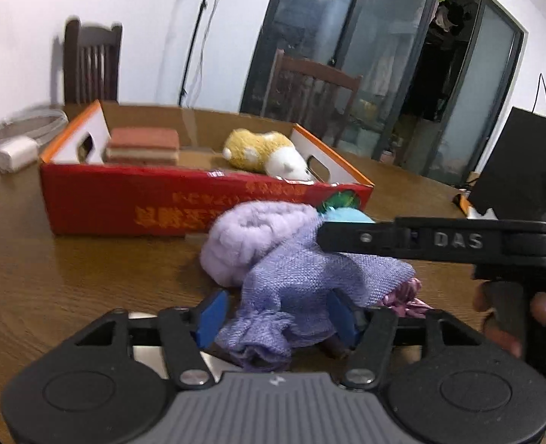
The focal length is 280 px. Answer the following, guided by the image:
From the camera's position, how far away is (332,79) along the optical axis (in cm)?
111.3

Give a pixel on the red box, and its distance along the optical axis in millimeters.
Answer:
[204, 203], 237 millimeters

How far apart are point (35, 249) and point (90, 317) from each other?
0.310 feet

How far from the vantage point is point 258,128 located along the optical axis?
1.443 ft

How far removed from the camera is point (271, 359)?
0.139 metres

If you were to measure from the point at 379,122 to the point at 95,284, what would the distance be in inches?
90.54

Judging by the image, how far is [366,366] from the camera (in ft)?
0.200

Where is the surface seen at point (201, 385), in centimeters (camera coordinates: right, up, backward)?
(-1.7, -3.7, -5.6)

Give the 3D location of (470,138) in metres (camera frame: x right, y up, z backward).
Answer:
(1.863, 0.799, -2.125)

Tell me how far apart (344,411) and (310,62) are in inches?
50.29

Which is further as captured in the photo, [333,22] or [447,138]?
[447,138]

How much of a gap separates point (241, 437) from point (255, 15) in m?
1.978

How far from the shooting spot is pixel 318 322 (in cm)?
14.9

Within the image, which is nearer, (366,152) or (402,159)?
(366,152)

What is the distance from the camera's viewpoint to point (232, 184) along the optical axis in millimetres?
233

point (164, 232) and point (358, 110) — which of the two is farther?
point (358, 110)

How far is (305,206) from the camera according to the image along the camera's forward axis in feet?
0.815

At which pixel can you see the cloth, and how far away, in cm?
(310, 279), 15.0 cm

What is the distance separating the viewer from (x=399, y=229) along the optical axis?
0.118 metres
